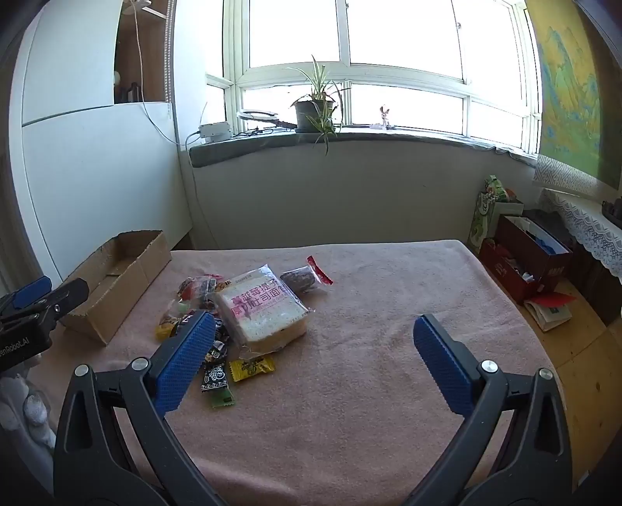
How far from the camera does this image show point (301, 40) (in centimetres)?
110.9

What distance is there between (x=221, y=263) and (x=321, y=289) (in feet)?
0.644

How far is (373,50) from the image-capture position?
1.131 meters

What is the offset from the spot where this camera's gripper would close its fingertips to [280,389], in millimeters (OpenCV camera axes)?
(-33, 106, 76)

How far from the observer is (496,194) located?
68.5 cm

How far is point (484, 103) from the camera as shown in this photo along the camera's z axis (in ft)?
3.856

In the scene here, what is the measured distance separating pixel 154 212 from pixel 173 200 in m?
0.123

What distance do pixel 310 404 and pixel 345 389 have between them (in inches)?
1.46

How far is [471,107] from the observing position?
1.219m

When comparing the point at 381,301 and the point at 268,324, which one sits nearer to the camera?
the point at 268,324

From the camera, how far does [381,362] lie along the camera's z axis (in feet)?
0.731

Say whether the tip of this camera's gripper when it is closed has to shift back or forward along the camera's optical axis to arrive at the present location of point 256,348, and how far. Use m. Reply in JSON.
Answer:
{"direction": "forward", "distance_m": 0.097}

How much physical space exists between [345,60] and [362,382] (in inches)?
63.33

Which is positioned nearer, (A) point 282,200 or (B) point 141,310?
(B) point 141,310

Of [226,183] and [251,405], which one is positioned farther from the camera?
[226,183]

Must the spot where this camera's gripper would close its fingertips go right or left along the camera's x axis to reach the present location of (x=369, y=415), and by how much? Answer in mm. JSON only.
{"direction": "right", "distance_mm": 50}

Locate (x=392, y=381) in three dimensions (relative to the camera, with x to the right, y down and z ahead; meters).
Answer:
(0.080, 0.135, 0.201)

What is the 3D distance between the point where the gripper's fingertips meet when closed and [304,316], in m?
0.136

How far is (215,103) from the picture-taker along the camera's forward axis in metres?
1.133

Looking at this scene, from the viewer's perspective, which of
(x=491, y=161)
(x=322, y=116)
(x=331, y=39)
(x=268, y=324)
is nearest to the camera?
(x=268, y=324)

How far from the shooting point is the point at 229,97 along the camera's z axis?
48.93 inches

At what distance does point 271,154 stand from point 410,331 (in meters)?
0.691

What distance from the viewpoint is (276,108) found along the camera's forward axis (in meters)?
1.319

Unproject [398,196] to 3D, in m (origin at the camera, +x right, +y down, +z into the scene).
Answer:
(0.309, -0.176, 0.811)

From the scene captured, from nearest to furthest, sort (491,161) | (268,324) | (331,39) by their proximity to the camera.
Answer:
(268,324), (491,161), (331,39)

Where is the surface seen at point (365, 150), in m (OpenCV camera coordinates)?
(0.176, -0.315, 0.743)

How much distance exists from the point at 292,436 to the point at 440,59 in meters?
1.965
